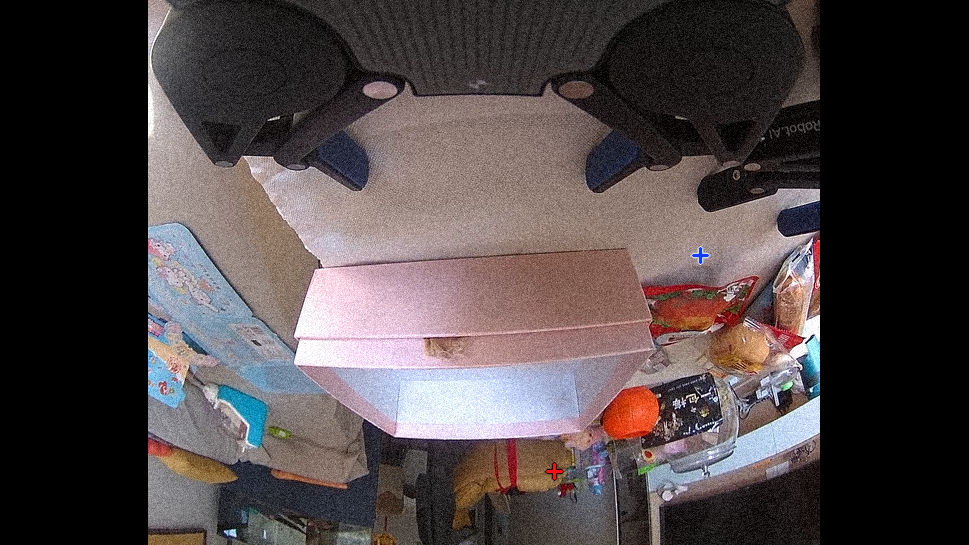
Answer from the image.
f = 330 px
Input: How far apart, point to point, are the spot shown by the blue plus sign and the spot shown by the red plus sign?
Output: Around 188.1 cm, point to point.
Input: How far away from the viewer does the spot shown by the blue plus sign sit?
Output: Maybe 19.4 cm.
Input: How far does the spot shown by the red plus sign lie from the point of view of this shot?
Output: 165.0 cm or so.
